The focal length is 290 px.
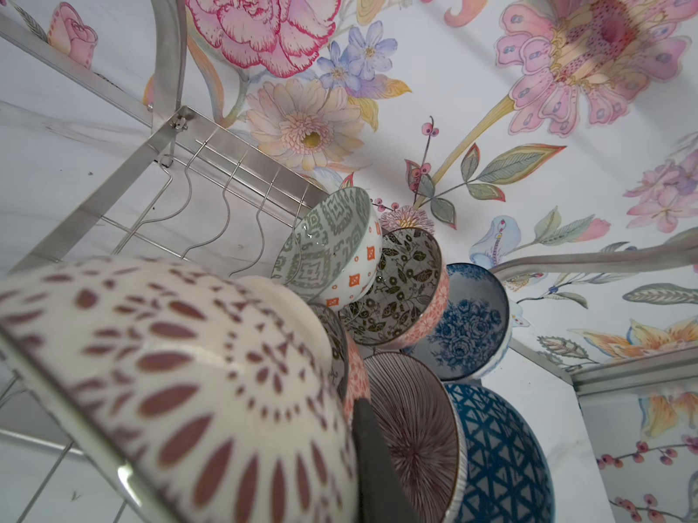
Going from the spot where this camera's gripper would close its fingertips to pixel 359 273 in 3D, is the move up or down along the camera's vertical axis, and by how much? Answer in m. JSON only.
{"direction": "up", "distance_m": 0.038}

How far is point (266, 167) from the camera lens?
0.296 metres

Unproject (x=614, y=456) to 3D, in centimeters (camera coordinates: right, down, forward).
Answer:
(43.9, 30.3, 53.2)

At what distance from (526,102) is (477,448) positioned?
0.305 metres

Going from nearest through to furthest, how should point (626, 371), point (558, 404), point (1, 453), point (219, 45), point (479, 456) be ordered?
1. point (1, 453)
2. point (479, 456)
3. point (219, 45)
4. point (558, 404)
5. point (626, 371)

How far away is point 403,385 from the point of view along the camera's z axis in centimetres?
22.9

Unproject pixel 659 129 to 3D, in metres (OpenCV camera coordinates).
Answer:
(0.299, -0.119, 0.296)

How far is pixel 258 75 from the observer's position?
305mm

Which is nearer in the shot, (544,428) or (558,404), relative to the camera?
(544,428)

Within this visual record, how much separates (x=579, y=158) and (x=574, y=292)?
0.227 m

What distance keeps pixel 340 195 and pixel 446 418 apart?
0.186 metres

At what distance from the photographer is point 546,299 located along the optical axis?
19.41 inches

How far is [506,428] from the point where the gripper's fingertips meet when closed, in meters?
0.209

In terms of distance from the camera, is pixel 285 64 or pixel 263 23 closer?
pixel 263 23

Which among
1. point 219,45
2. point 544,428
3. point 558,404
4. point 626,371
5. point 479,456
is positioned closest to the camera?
point 479,456

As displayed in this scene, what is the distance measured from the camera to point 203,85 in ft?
1.046

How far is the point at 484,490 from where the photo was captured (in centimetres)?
24.5

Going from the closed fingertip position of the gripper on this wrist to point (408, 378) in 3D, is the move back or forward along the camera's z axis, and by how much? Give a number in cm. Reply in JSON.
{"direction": "forward", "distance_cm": 12.7}

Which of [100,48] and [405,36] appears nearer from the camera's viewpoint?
[405,36]

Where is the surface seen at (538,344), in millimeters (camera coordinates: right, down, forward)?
(343, 141, 562)

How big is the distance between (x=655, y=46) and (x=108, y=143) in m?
0.499

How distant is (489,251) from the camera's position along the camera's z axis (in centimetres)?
44.2

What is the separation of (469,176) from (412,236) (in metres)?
0.131

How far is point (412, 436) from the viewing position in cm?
22.7

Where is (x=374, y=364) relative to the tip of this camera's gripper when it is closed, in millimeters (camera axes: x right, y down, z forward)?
(26, 31, 145)

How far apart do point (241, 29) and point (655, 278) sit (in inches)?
23.14

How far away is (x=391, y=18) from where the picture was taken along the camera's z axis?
0.852 ft
